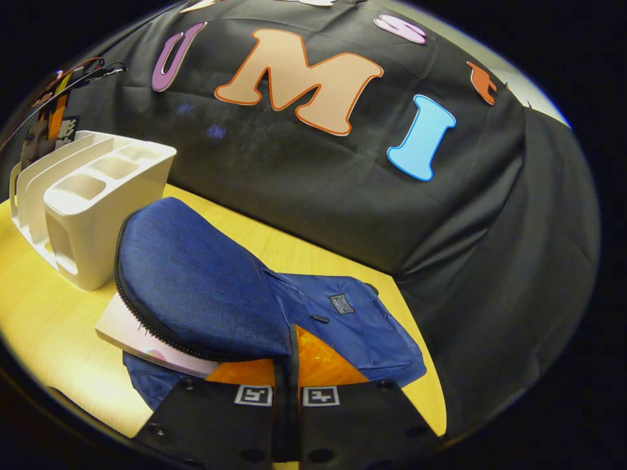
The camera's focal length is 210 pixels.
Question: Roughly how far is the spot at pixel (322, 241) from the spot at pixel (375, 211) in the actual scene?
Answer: 0.190 meters

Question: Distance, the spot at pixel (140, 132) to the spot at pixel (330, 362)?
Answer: Close to 0.822 meters.

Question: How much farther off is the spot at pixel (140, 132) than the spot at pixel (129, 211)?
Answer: Approximately 0.233 meters.

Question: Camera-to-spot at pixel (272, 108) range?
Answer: I'd say 0.441 meters.

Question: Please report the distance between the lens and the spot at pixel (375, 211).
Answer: I'd estimate 0.596 meters.

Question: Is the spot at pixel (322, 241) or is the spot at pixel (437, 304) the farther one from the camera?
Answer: The more distant is the spot at pixel (437, 304).

